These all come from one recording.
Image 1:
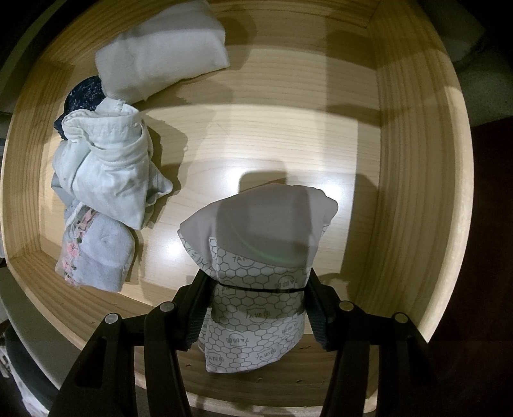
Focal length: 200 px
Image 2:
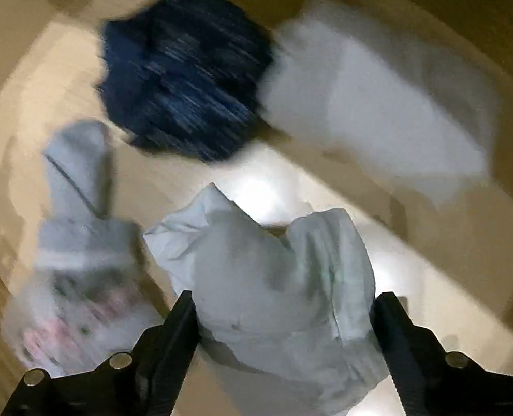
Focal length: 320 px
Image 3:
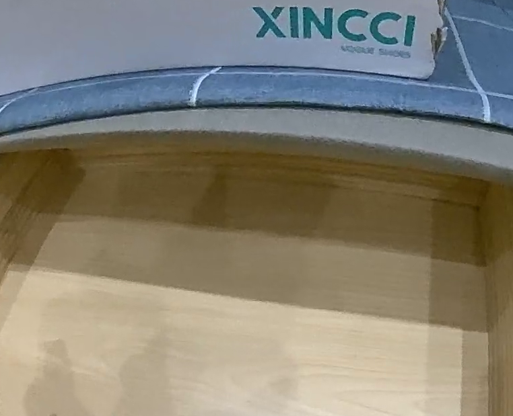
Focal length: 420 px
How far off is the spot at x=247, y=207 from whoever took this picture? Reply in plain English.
That's 32.7 cm.
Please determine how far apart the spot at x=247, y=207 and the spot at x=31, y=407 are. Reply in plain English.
Roughly 22.0 cm.
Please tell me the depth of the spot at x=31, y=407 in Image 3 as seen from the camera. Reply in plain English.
Approximately 23.4 cm.
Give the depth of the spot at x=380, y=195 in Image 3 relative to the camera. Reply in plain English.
Estimated at 32.2 cm.
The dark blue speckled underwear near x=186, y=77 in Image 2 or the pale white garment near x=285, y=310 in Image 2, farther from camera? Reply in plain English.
The dark blue speckled underwear is further away.
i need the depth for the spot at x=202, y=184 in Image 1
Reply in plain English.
The spot at x=202, y=184 in Image 1 sits about 24.2 cm away.
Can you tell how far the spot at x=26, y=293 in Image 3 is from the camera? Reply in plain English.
The depth is 29.9 cm.
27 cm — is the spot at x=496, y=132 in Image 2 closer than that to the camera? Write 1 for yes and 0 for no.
1
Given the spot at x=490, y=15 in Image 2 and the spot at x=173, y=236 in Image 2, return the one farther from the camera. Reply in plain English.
The spot at x=490, y=15 in Image 2 is farther.
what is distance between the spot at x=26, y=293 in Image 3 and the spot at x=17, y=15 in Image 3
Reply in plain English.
My estimate is 21.3 cm.
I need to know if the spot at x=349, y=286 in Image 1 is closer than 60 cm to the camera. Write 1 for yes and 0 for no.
1
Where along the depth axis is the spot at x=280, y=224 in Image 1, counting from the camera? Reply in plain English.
I'd estimate 8.9 cm.
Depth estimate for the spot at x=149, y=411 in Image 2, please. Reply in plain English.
That's 6.4 cm.
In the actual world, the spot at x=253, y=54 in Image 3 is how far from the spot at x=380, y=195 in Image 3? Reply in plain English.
Around 17.8 cm.
